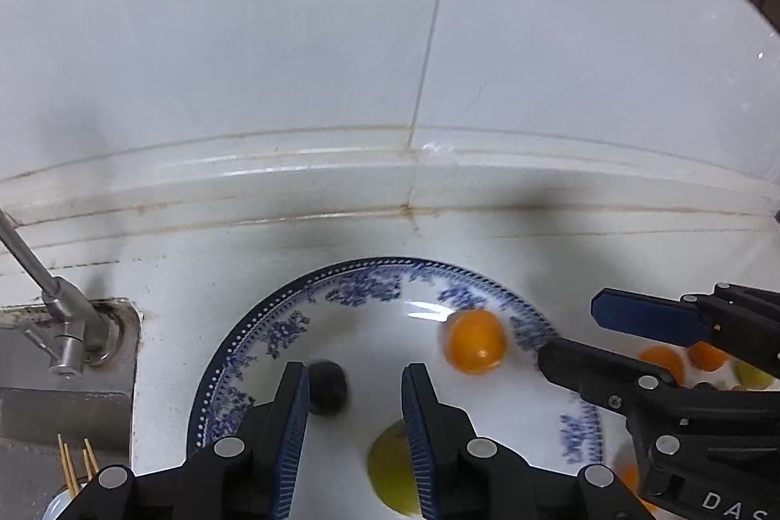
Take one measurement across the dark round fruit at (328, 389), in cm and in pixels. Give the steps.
Actual size ≈ 2.9 cm
Opposite edges: (328, 361), (329, 416)
Size in pixels = √((329 - 328)² + (416 - 361)²) = 55 px
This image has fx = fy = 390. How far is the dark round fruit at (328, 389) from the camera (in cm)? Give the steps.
Distance = focal length · actual size / size in pixels = 390 · 2.9 / 55 = 20.6 cm
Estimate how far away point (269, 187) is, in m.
0.248
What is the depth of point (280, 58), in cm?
18.8
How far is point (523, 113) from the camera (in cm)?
23.8
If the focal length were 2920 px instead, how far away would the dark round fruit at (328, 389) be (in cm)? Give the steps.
Distance = focal length · actual size / size in pixels = 2920 · 2.9 / 55 = 154.0 cm
